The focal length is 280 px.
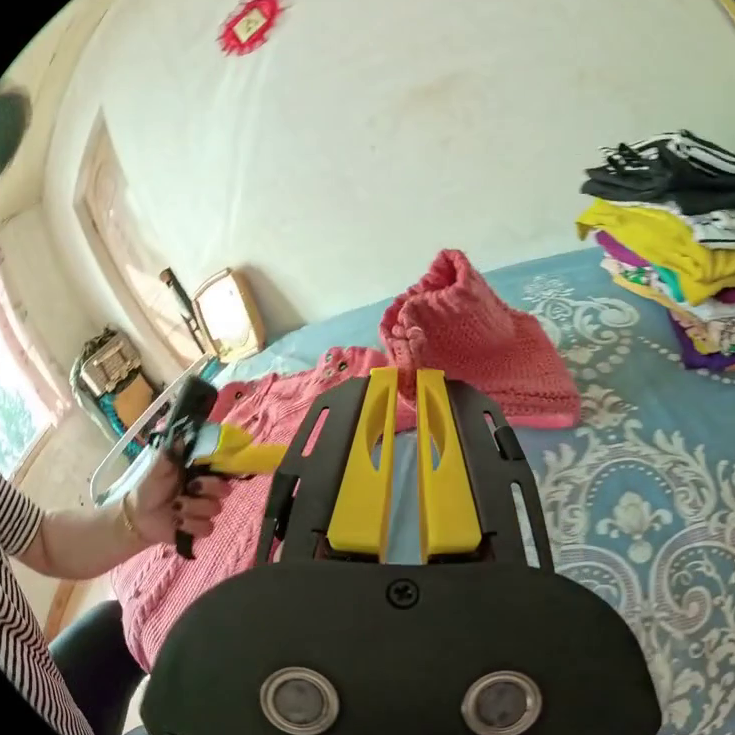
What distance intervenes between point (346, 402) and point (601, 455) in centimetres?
24.8

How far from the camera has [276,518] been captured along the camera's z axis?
6.6 centimetres

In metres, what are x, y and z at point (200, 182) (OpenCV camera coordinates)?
(-0.652, -0.692, 0.836)

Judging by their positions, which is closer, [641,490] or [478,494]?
[478,494]

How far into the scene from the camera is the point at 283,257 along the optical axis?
91.4 centimetres

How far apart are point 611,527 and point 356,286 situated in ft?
2.824

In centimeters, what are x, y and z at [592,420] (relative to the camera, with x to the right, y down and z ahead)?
(22.9, 5.3, 22.4)

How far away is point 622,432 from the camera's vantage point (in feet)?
0.634

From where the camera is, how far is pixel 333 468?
7.7 centimetres

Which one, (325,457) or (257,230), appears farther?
(257,230)

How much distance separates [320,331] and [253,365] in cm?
30.2

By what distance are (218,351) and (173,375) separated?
3.857 ft

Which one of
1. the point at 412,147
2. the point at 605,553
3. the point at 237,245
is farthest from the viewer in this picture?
the point at 237,245

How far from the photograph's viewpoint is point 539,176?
49.4cm

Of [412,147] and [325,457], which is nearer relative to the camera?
[325,457]

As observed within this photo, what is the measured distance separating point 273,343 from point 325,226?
1.595ft

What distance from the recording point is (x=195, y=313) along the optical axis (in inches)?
46.80

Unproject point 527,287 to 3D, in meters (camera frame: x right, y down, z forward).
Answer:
(0.332, -0.173, 0.514)

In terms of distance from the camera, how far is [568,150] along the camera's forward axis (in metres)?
0.423

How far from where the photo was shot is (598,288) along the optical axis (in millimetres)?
390

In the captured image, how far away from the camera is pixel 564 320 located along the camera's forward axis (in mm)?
373

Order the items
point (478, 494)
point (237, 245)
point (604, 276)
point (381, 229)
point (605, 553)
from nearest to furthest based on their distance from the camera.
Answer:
point (478, 494) < point (605, 553) < point (604, 276) < point (381, 229) < point (237, 245)

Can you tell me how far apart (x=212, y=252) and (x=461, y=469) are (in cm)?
127.2
